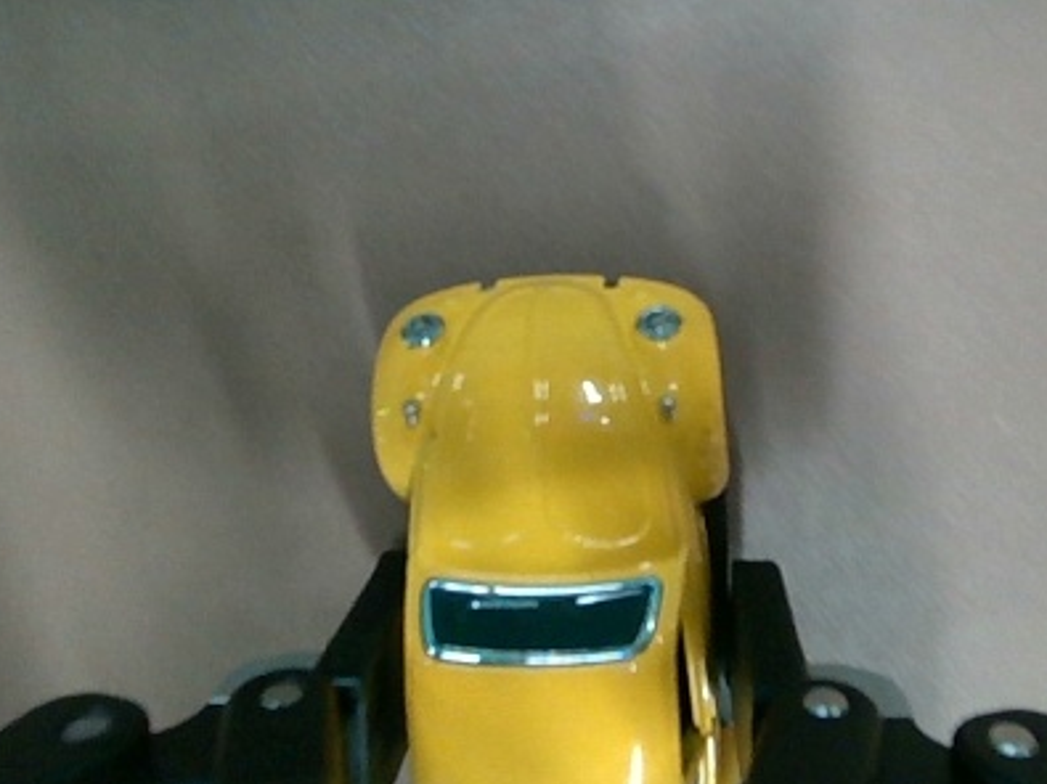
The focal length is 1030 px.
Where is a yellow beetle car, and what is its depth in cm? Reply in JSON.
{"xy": [544, 409], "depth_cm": 13.0}
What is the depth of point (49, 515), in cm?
16.3
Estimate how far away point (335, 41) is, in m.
0.150
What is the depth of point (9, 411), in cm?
16.0
